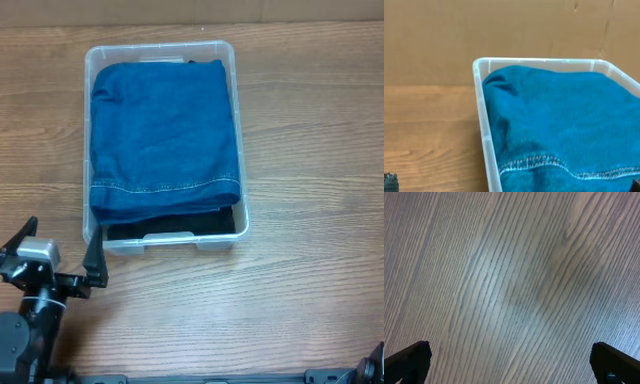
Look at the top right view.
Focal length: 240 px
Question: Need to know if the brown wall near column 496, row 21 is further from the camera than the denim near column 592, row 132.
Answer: yes

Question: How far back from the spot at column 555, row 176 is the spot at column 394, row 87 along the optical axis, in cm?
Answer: 40.7 cm

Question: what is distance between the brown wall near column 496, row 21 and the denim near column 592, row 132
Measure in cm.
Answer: 39.4 cm

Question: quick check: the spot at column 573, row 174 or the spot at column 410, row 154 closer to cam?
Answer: the spot at column 573, row 174

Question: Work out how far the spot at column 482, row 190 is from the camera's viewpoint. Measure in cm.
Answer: 35.0 cm

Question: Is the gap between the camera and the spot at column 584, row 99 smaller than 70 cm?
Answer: yes

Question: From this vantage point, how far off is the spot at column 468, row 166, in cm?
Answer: 38.9 cm

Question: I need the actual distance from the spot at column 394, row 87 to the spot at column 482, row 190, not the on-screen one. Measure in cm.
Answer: 39.2 cm

